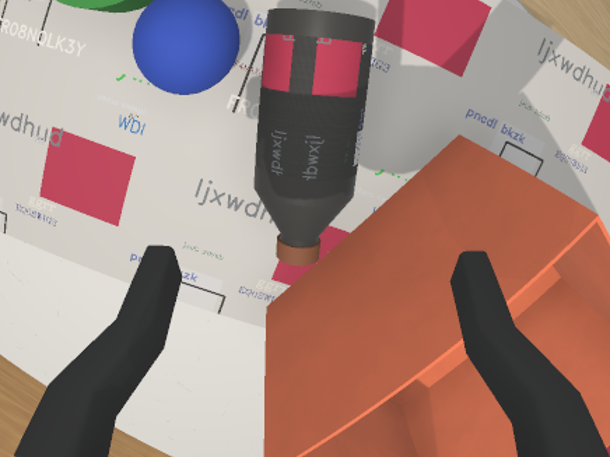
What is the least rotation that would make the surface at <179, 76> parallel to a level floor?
Approx. 39 degrees
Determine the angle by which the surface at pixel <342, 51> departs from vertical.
Approx. 71 degrees
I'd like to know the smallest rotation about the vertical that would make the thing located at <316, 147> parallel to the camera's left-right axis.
Approx. 85 degrees
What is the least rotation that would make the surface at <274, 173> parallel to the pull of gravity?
Approx. 52 degrees
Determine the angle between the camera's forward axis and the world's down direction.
Approx. 23 degrees
